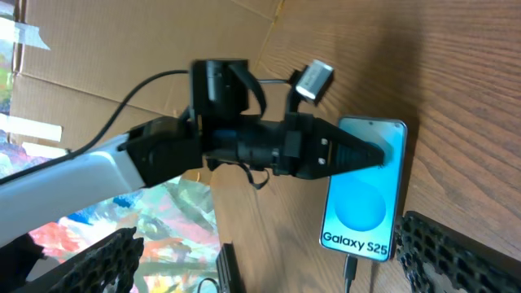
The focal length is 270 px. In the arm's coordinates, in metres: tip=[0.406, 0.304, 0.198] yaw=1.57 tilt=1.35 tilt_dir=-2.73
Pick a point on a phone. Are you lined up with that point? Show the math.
Phone: at (364, 190)
Where the gripper would land if lowered straight down: right of the picture
Error right in the picture ≈ -0.077 m
Error up in the picture ≈ 0.108 m
Picture right, in the arm's axes = (cos(yaw), sin(yaw)) = (cos(1.57), sin(1.57)) = (0.001, 1.000)
Picture up, in the arm's axes = (-sin(yaw), cos(yaw)) = (-1.000, 0.001)
Move = error right · picture right + error up · picture up = -0.077 · (0.001, 1.000) + 0.108 · (-1.000, 0.001) = (-0.108, -0.077) m
Target = tip + move = (0.406, 0.304) + (-0.108, -0.077) = (0.298, 0.227) m
Length of the move = √((-0.108)² + (-0.077)²) = 0.133 m
Lined up (within 0.02 m)? 0.133 ≥ 0.02, so no
